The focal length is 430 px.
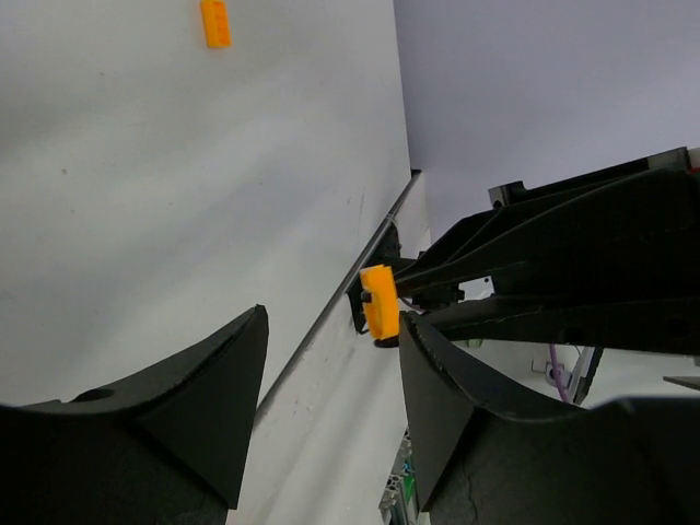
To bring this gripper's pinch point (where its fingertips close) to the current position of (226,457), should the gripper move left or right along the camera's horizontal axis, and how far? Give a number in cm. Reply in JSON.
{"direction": "left", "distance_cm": 2.5}

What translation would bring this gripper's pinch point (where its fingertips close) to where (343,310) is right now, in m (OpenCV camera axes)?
(0.000, 0.044, 0.442)

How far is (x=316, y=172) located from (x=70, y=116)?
0.28 meters

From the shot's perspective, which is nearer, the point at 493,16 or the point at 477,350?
the point at 493,16

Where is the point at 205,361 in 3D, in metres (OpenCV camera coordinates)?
(-0.032, 0.021, 0.095)

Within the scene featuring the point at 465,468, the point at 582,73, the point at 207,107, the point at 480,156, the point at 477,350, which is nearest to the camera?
the point at 465,468

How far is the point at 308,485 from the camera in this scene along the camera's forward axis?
1.839 ft

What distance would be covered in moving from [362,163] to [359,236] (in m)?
0.10

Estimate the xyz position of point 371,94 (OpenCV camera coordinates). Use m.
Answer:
(0.033, -0.247, 0.619)

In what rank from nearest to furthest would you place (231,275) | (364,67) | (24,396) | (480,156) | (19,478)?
(19,478), (24,396), (231,275), (364,67), (480,156)

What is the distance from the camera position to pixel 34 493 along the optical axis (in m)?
0.05

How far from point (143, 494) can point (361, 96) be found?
0.59 m

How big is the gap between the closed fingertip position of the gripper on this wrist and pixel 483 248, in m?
0.07

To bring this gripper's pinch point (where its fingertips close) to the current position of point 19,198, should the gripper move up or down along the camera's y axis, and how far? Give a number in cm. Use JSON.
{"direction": "up", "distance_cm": 5.2}

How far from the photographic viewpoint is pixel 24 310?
0.23 m

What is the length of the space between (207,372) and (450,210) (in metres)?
0.85

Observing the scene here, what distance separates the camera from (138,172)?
283 millimetres

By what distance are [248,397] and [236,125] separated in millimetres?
291

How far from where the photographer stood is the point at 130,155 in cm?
27.6

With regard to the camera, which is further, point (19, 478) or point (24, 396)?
point (24, 396)

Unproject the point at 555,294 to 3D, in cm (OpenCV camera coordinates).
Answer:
(8.4, 1.2, 17.2)

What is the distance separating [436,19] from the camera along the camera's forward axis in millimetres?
685

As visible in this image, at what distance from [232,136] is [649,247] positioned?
1.025 feet

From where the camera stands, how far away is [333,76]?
50.9 centimetres

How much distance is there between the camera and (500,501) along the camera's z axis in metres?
0.06

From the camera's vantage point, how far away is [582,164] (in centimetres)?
73.0

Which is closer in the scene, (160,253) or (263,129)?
(160,253)
